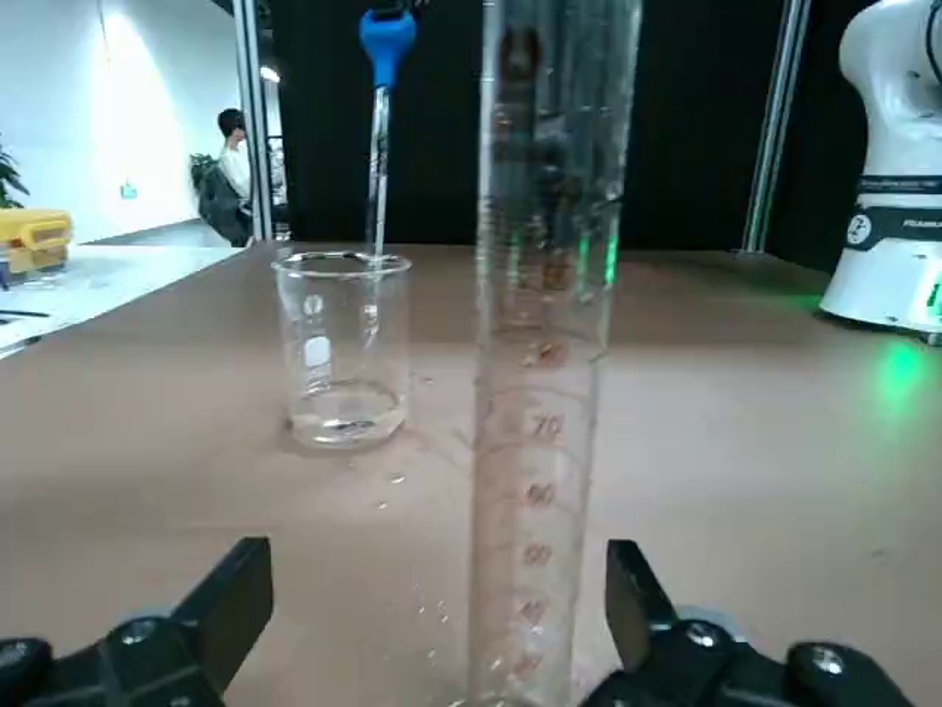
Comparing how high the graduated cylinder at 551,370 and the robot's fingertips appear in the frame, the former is higher.
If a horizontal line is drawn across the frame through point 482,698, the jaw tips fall above it.
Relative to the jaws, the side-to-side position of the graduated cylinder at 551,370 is 2.6 centimetres to the right.
